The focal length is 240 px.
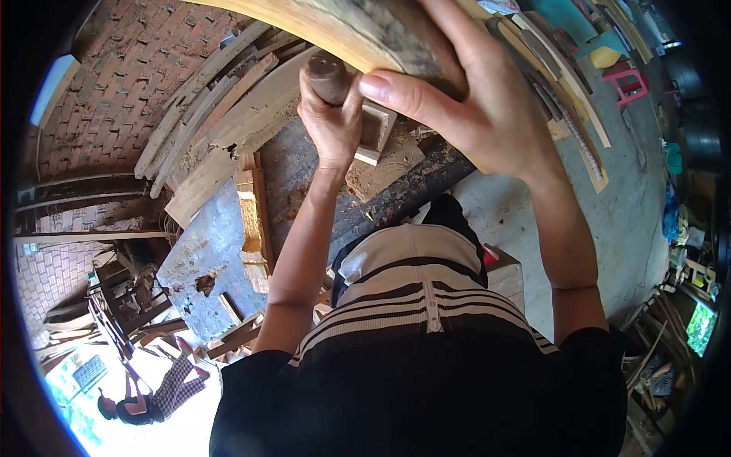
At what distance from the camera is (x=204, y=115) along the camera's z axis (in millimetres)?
773

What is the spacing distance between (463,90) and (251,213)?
2.110 feet

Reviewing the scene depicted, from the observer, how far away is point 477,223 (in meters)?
1.257

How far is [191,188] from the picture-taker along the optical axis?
0.843m

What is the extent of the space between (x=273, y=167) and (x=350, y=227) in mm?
277

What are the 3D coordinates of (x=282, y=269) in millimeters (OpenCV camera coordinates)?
(-121, 52, 295)

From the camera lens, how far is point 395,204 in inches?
23.51

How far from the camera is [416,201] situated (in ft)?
1.980

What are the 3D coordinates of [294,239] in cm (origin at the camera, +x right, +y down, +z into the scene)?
(-10.1, 1.1, 29.2)

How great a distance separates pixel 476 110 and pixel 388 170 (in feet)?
1.146

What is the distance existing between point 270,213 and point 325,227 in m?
0.386

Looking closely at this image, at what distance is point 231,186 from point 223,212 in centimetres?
9.1

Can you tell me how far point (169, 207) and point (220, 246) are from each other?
1.854 ft

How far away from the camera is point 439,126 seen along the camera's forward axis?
10.5cm

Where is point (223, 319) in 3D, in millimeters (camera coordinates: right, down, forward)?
(-568, 340, 717)

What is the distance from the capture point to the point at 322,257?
320 mm

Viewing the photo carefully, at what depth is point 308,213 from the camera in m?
0.280

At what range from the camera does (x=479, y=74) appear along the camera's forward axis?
0.090m
